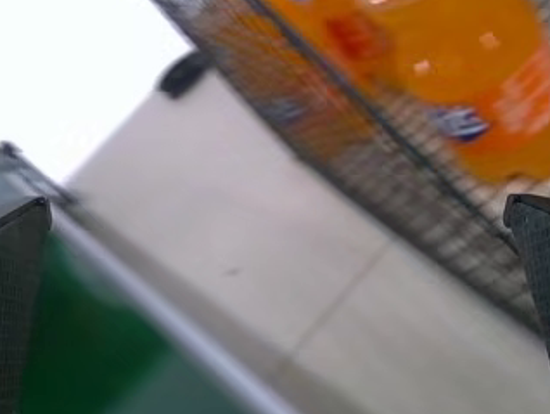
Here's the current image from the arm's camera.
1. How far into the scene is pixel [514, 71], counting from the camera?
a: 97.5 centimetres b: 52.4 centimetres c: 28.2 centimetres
c
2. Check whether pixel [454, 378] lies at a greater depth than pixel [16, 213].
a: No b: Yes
b
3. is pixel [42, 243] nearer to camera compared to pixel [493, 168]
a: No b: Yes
b
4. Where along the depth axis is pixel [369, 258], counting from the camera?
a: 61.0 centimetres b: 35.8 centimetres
b
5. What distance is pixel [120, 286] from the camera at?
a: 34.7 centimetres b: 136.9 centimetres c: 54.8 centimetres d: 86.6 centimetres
a
